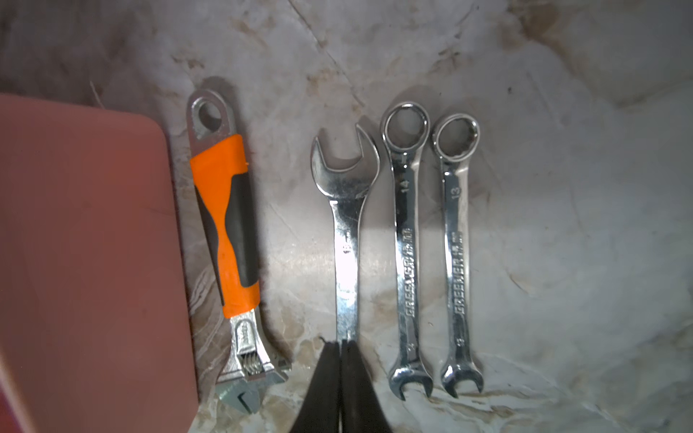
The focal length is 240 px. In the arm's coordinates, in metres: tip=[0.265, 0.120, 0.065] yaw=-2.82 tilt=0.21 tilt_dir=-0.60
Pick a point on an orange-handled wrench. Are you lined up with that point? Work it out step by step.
Orange-handled wrench: pixel (253, 367)
Spot straight below the gripper: (354, 276)
Gap right in the picture ≈ -0.066 m
Gap up in the picture ≈ -0.065 m
Picture right, in the arm's axes = (cos(yaw), sin(yaw)) = (cos(-2.82), sin(-2.82)) = (-0.949, -0.316)
Picture up, in the arm's axes = (-sin(yaw), cos(yaw)) = (0.316, -0.949)
Move = gap right * picture right + gap up * picture up = -0.066 * (-0.949, -0.316) + (-0.065) * (0.316, -0.949) = (0.042, 0.083) m
New position = tip + move = (0.265, 0.120) + (0.042, 0.083) = (0.307, 0.203) m
Length of the move = sqrt(0.042^2 + 0.083^2) = 0.093 m
Lined up (within 0.02 m)? 0.093 >= 0.02, so no
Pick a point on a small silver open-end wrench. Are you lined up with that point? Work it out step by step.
Small silver open-end wrench: pixel (345, 185)
Spot straight below the gripper: (354, 276)
Gap right in the picture ≈ -0.006 m
Gap up in the picture ≈ 0.052 m
Picture right, in the arm's axes = (cos(yaw), sin(yaw)) = (cos(-2.82), sin(-2.82)) = (-0.949, -0.316)
Picture up, in the arm's axes = (-sin(yaw), cos(yaw)) = (0.316, -0.949)
Move = gap right * picture right + gap up * picture up = -0.006 * (-0.949, -0.316) + 0.052 * (0.316, -0.949) = (0.022, -0.047) m
New position = tip + move = (0.265, 0.120) + (0.022, -0.047) = (0.287, 0.073) m
Length of the move = sqrt(0.022^2 + (-0.047)^2) = 0.052 m
Lined up (within 0.02 m)? 0.052 >= 0.02, so no
